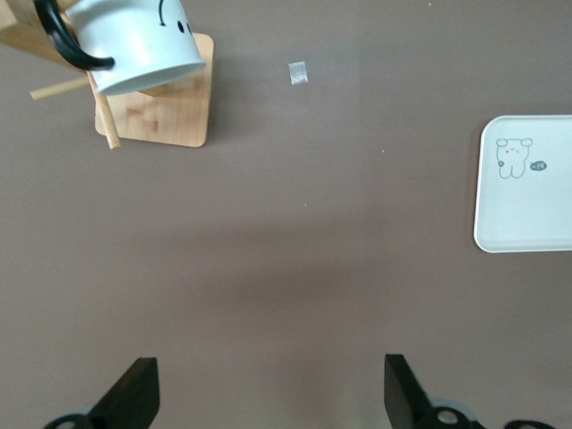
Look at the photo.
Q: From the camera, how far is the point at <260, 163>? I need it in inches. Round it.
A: 23 in.
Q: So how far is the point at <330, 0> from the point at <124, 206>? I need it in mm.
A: ~432 mm
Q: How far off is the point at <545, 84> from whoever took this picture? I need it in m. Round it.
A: It's 0.58 m away.
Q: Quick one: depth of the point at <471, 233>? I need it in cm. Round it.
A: Roughly 62 cm from the viewpoint.
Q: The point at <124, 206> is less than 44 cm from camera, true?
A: no
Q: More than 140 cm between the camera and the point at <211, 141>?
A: no
